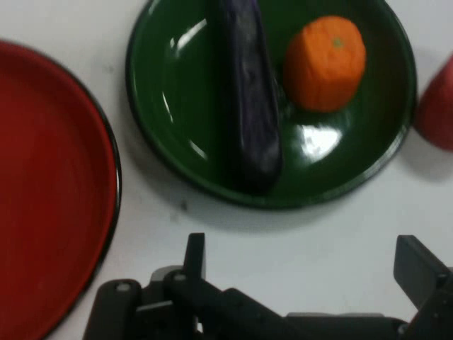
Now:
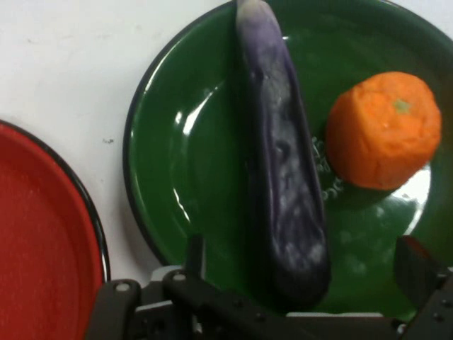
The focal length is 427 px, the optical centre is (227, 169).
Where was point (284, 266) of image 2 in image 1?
[250, 158]
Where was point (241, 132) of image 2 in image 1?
[216, 64]
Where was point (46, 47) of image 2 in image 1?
out of view
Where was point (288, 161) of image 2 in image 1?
[254, 84]
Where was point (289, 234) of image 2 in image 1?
[254, 136]
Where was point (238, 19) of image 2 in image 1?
out of view
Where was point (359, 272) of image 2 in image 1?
[303, 169]
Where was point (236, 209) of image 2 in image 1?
[212, 124]
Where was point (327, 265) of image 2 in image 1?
[280, 158]
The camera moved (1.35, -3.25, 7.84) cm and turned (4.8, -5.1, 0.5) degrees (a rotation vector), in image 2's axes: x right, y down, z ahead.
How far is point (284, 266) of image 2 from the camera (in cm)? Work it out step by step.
Same point in image 1: (250, 158)
Lens distortion: small
Without the rotation = (250, 158) rotated by (-4.8, 5.1, -0.5) degrees = (289, 194)
Parallax in y = 194 - 266 = -72 px
Pixels from centre = 194 - 169 = 25 px
Depth = (focal length · move down - pixels from centre · move ahead) / parallax = (427 · (-3.25) - 25 · 7.84) / (-72) = (-1387.75 - 196) / (-72) = -1583.75 / (-72) = 22.0 cm
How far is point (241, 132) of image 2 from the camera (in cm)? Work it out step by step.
Same point in image 1: (216, 64)
Lens distortion: small
Without the rotation = (216, 64) rotated by (-4.8, 5.1, -0.5) degrees = (253, 101)
Parallax in y = 101 - 132 = -31 px
Pixels from centre = 101 - 169 = -68 px
Depth = (focal length · move down - pixels from centre · move ahead) / parallax = (427 · (-3.25) - (-68) · 7.84) / (-31) = (-1387.75 - (-533.12)) / (-31) = -854.63 / (-31) = 27.6 cm
